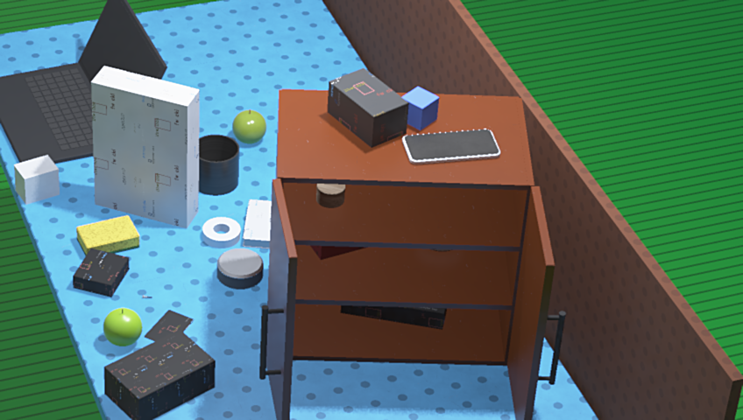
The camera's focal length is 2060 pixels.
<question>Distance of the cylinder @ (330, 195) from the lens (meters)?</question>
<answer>3.50</answer>
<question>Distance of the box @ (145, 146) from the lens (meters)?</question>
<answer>3.80</answer>
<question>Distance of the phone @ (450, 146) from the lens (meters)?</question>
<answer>3.44</answer>
